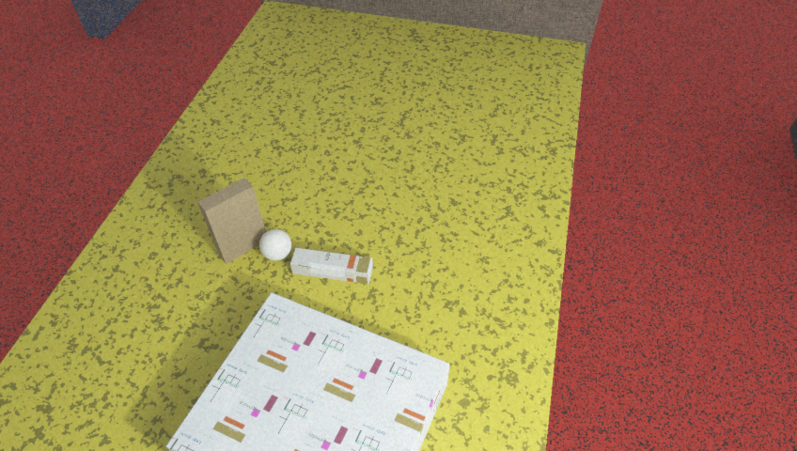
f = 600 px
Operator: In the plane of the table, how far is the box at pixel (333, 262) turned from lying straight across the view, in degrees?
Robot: 10
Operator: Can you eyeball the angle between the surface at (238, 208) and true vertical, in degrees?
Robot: 0
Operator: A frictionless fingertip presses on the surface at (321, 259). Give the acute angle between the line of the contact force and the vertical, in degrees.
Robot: 0
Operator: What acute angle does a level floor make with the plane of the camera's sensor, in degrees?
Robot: 39
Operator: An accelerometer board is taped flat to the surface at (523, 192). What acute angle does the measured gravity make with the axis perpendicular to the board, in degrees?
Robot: 0
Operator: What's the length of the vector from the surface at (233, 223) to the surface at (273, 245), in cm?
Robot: 6
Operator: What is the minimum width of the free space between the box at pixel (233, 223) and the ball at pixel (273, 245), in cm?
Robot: 1
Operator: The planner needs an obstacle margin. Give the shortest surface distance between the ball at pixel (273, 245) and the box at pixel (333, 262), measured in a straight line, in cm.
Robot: 1
